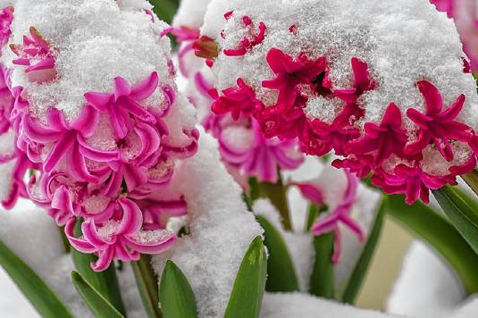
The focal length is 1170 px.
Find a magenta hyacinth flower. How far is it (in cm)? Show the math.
Position in the image: (120, 237)
Edges: (70, 240), (173, 234)
Apparent size = √((173 − 70)² + (240 − 234)²) = 103 px
Real size ≈ 3.5 cm
Depth = focal length × real size / apparent size = 1170 × 3.5 / 103 = 39.8 cm
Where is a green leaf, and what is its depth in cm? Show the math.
Position in the image: (364, 256)
Edges: (348, 303), (385, 199)
Apparent size = √((385 − 348)² + (303 − 199)²) = 110 px
Real size ≈ 5.3 cm
Depth = focal length × real size / apparent size = 1170 × 5.3 / 110 = 56.4 cm
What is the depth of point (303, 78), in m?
0.373
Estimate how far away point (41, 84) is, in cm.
38.2
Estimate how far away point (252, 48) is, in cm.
38.0
